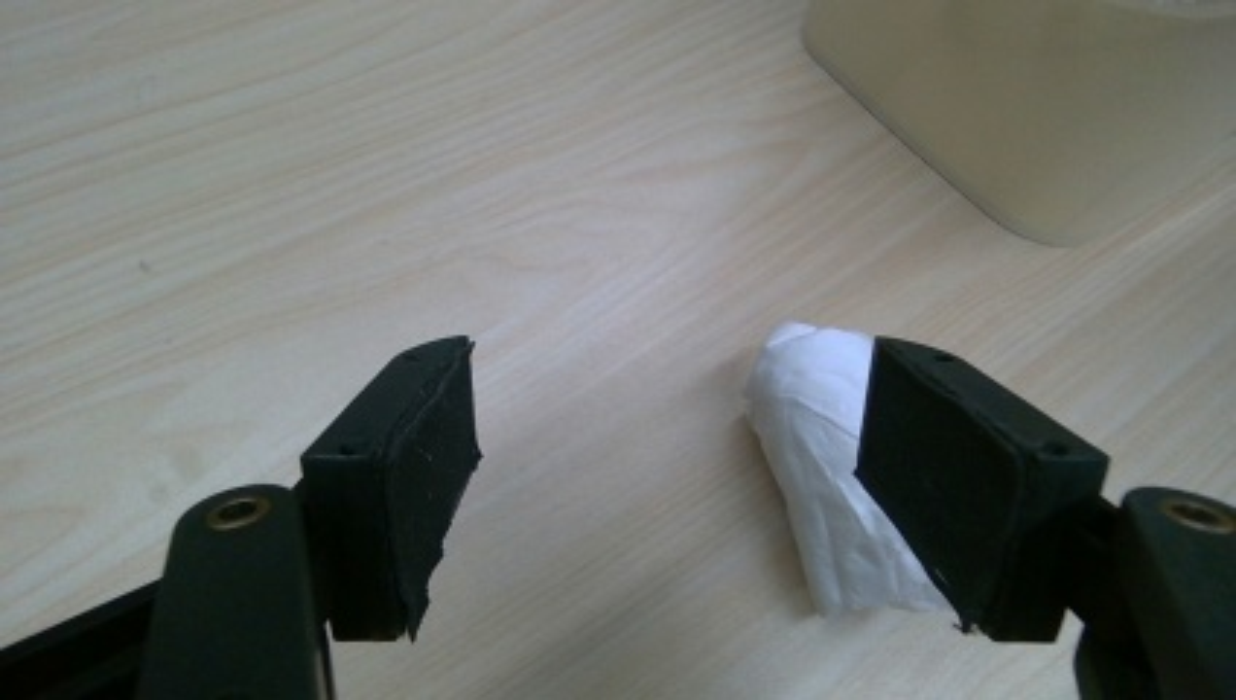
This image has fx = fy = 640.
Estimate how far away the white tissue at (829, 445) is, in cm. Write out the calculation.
Actual span ≈ 6.4 cm
Opposite edges: (795, 325), (875, 605)
Apparent span = √((875 − 795)² + (605 − 325)²) = 291 px
Depth = focal length × actual span ÷ apparent span = 640 × 6.4 ÷ 291 = 14.1 cm
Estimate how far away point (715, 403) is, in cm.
17.8
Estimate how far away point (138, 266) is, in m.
0.190
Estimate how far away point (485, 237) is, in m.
0.201
